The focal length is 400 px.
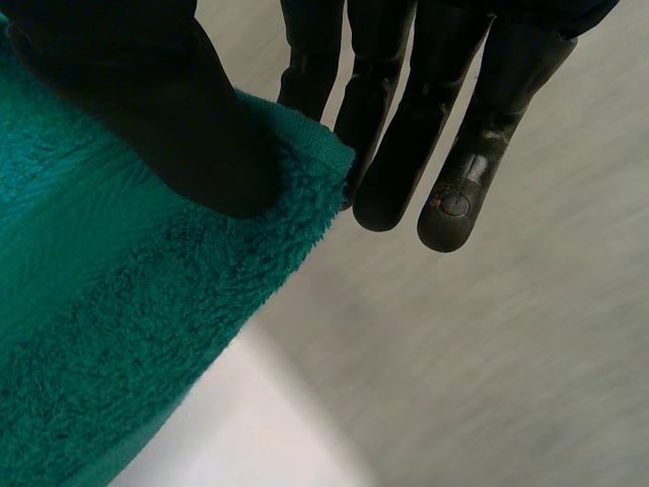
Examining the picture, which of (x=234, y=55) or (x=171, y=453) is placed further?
(x=234, y=55)

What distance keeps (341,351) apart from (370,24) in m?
0.56

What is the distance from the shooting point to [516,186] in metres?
0.54

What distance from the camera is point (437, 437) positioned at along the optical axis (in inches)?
23.70

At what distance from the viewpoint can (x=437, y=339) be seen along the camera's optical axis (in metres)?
0.59

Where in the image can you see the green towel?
[113, 336]

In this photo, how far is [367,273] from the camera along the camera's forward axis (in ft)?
1.98

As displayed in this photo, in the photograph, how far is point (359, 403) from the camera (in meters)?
0.63

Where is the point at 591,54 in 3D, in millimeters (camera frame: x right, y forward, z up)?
(341, 498, 234)

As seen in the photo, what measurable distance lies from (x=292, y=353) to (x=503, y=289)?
0.33 metres

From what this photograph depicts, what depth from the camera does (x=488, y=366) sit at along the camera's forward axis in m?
0.57

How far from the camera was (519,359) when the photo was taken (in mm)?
561

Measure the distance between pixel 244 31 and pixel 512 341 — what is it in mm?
603

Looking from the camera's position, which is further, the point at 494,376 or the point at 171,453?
the point at 494,376

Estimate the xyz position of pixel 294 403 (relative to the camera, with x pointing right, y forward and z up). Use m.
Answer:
(-0.040, 0.609, -0.249)

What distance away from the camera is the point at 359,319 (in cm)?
61.2

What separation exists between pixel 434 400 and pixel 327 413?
17.1 centimetres

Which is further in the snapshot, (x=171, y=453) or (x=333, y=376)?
(x=333, y=376)
